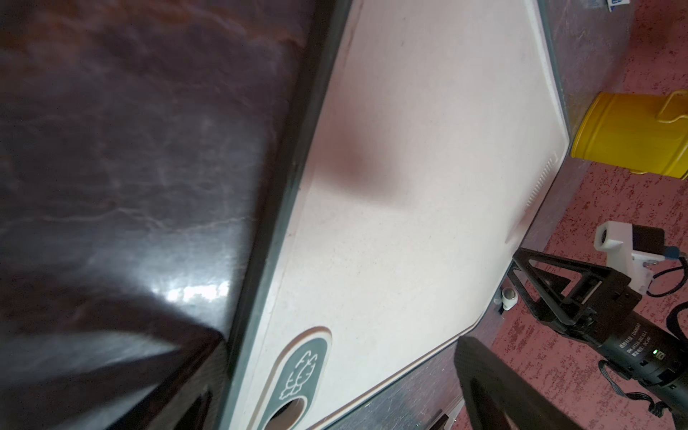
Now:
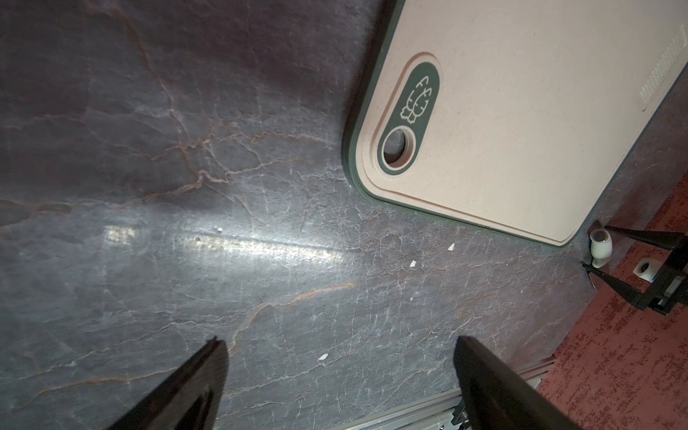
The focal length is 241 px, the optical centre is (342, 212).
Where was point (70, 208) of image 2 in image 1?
out of view
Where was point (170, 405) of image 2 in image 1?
on the gripper
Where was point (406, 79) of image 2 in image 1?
[281, 369]
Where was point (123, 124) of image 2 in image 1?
out of view
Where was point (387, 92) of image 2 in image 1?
[257, 392]
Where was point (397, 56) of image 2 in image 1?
[265, 359]
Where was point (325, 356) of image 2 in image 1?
out of view
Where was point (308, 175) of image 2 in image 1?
out of view
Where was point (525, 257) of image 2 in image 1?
[443, 350]
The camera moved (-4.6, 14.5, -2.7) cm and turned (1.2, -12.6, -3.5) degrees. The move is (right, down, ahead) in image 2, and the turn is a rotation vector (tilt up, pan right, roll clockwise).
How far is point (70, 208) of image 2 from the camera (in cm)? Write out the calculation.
Match in image 1: out of view, so can't triangulate
Estimated depth ≈ 10.8 cm
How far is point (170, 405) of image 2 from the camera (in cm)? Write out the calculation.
Match in image 1: it moves with the camera, so can't triangulate
Estimated depth ≈ 6.5 cm
